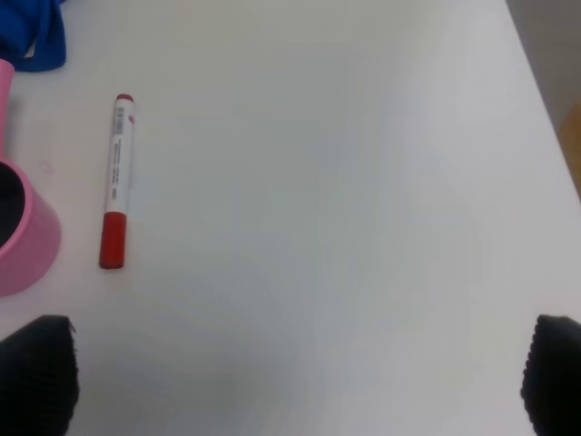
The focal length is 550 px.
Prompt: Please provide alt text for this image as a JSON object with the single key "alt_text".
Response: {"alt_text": "A red and white marker on a pale tabletop, beside a partly visible pink object with a dark opening, with black gripper tips at the lower corners."}

Prompt: How far does the marker @ (116, 182) sit from the spot at (295, 242) in centimetres?
Response: ~13.5 centimeters

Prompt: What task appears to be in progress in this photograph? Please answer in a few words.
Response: Possibly tabletop object manipulation

Prompt: closer to camera: the spot at (182, 259) or the spot at (96, 121)?
Response: The spot at (182, 259)

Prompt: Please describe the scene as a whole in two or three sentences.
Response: A pale, mostly empty tabletop is seen from above, with a red and white marker lying on its left side. A pink, rounded object with a dark opening and a piece of blue material are partly visible along the left edge. Two black gripper tips appear at the lower left and lower right of the view.

